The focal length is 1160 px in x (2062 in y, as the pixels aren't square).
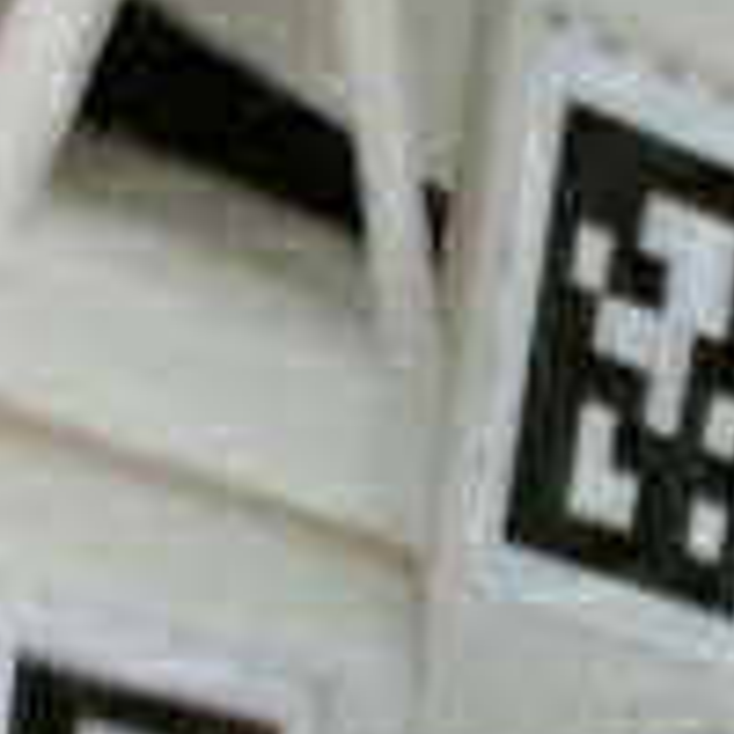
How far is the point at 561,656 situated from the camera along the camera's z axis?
0.120 metres

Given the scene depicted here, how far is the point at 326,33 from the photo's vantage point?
0.146m

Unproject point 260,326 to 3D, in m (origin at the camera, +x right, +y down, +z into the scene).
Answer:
(-0.011, -0.002, 0.126)

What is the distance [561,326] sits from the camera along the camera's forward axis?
0.116 meters

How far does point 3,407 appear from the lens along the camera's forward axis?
12.6 centimetres

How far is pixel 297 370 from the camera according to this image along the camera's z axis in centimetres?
12.6

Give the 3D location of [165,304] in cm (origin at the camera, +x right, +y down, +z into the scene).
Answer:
(-2.1, -0.4, 12.6)

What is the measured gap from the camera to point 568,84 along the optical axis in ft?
0.373

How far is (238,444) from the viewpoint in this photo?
0.126 meters

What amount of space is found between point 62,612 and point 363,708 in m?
0.030

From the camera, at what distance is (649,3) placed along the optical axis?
113mm

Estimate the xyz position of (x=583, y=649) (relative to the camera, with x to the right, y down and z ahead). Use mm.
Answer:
(23, 17, 120)

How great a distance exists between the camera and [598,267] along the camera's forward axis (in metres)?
0.116
